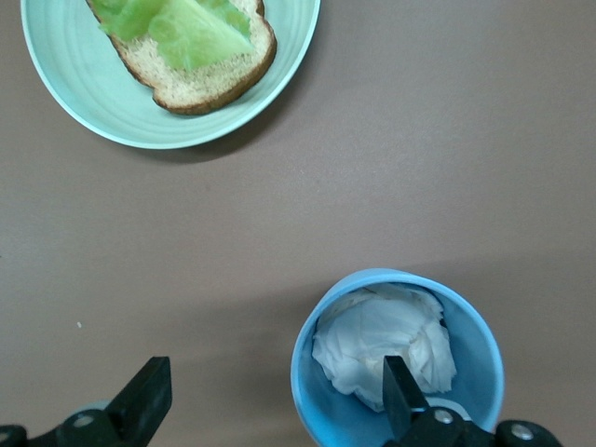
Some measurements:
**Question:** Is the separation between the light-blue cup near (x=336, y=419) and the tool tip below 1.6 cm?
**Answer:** no

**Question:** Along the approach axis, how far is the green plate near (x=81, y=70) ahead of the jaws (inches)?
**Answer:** 4.0 in

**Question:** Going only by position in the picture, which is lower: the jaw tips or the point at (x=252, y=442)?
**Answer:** the point at (x=252, y=442)

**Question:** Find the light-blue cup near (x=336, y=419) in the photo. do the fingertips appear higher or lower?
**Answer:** higher

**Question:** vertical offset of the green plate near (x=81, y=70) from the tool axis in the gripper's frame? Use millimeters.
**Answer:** up 164 mm

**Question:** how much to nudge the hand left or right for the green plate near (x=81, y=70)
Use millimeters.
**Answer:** left 144 mm

